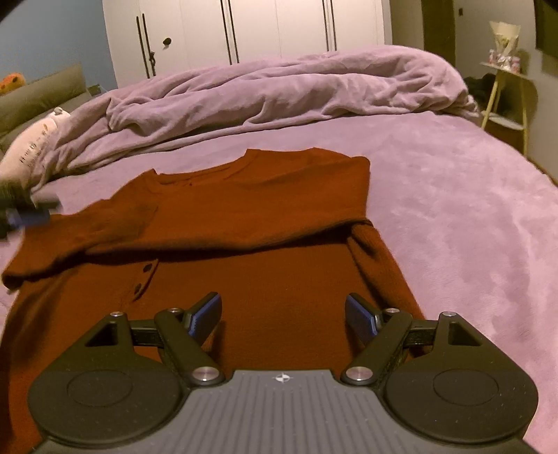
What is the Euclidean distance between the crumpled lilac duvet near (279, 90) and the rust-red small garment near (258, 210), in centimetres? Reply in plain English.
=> roughly 40.3 centimeters
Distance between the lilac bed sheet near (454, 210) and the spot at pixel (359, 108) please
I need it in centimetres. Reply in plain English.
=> 40.4 centimeters or so.
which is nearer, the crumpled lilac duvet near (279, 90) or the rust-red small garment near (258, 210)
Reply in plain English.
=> The rust-red small garment sits closer.
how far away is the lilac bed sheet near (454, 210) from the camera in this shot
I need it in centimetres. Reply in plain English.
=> Roughly 24.7 centimeters from the viewpoint.
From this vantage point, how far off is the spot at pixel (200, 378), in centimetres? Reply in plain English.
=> Maybe 5.4 centimeters.
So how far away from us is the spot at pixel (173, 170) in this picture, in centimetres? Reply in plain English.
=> Its depth is about 44.2 centimeters.
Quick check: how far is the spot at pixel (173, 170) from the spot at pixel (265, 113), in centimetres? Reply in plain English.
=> The distance is about 24.9 centimeters.
